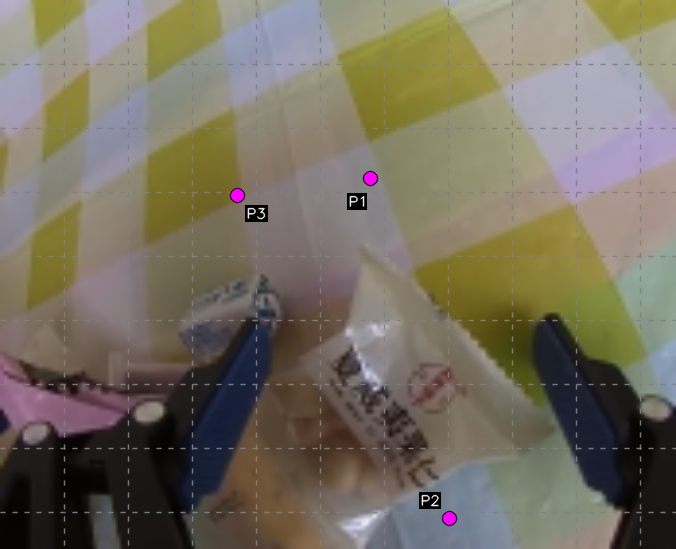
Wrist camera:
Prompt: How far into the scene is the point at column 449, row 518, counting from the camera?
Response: ~4 inches

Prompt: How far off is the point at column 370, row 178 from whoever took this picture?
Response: ~6 inches

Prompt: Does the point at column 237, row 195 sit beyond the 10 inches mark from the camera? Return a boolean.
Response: false

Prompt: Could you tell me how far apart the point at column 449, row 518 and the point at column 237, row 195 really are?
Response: ~6 inches

